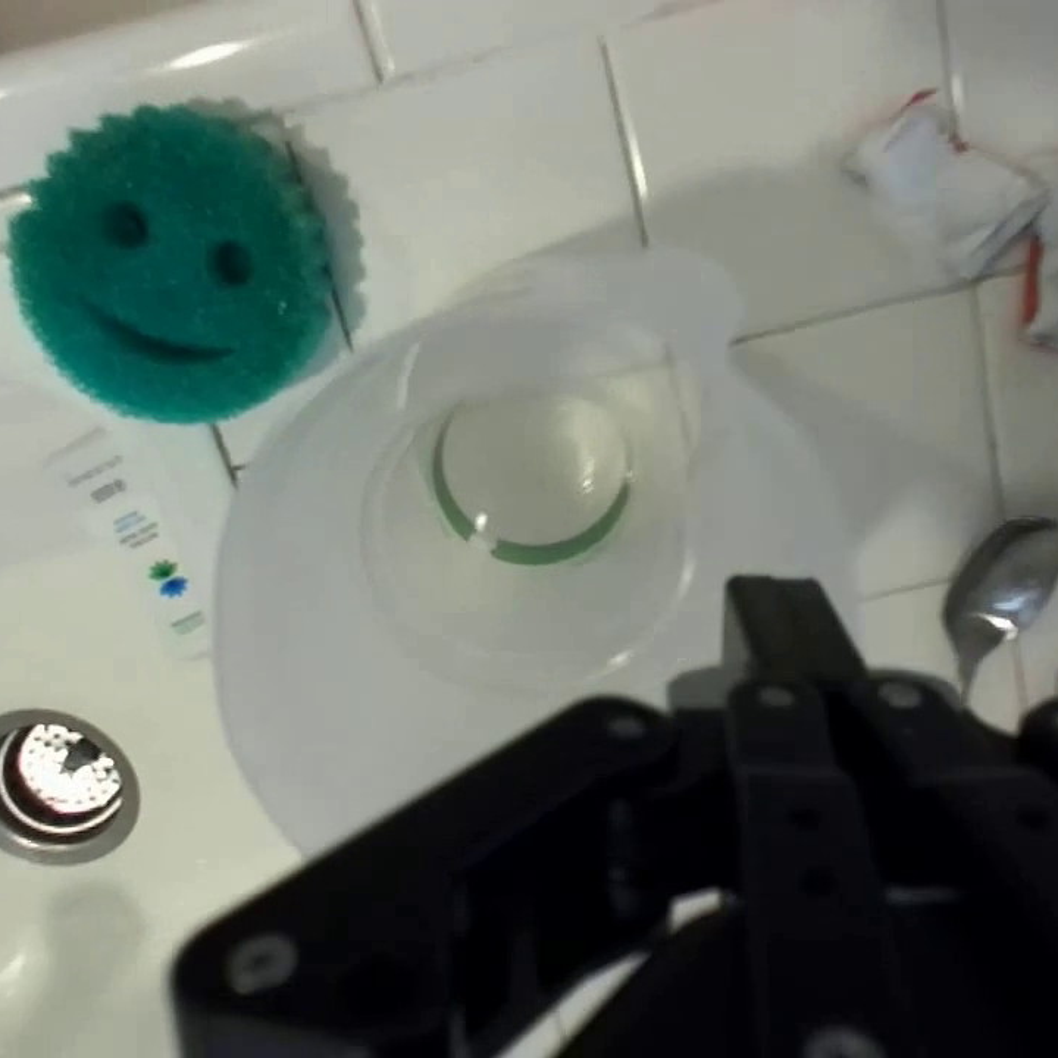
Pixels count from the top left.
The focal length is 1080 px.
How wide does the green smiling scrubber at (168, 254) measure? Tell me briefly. Probably around 9.6 cm.
